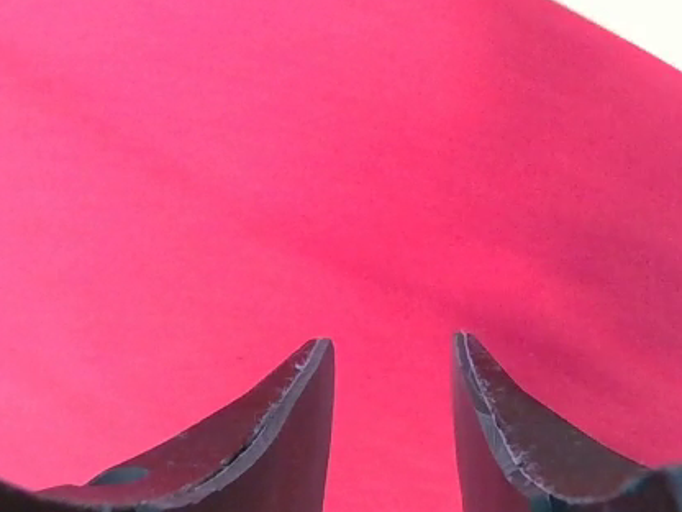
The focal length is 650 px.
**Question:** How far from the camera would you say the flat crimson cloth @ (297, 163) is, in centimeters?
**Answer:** About 23 centimeters

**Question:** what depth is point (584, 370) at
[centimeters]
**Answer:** About 21 centimeters

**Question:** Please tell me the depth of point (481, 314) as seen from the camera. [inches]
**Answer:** About 8 inches

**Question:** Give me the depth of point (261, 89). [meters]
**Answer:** About 0.22 meters

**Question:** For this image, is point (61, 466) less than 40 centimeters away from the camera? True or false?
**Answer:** True

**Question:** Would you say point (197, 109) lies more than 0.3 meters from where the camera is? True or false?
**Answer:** False

